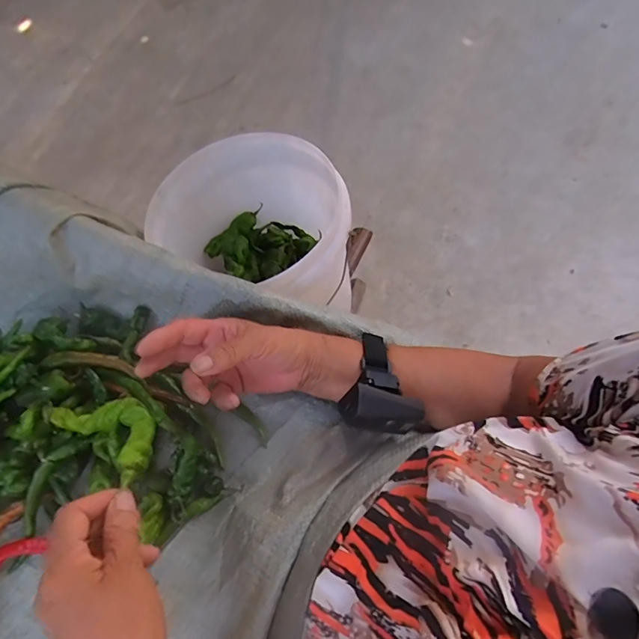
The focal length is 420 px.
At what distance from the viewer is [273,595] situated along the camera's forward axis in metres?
0.324

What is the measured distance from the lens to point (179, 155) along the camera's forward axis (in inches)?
47.63

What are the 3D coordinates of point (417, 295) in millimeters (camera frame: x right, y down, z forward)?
(235, -58, 1004)

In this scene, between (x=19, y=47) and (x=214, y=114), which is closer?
(x=214, y=114)

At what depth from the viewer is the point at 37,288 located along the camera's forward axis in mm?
445

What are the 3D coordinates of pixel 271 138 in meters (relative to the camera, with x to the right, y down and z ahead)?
(-0.066, -0.249, 0.580)

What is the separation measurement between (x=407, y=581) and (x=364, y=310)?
748mm

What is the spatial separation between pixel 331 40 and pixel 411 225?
2.348 ft

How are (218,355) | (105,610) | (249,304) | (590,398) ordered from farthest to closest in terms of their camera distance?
(249,304) > (218,355) > (590,398) > (105,610)

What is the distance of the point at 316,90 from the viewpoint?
1.252 meters

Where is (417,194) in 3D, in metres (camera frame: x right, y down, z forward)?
(0.275, -0.348, 1.173)

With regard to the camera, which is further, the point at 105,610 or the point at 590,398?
the point at 590,398

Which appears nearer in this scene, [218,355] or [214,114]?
[218,355]

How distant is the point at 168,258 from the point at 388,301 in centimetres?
64.7

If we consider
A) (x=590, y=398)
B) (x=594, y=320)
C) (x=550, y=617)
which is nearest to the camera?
(x=550, y=617)

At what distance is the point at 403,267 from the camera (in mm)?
1030

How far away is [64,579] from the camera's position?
247mm

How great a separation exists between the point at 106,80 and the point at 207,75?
34.9 centimetres

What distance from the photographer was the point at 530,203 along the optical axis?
1.184 meters

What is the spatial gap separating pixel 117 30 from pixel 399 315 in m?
1.448

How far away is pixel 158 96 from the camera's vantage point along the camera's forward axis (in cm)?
131.9

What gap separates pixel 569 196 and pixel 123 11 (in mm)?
1648

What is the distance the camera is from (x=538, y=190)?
46.94 inches
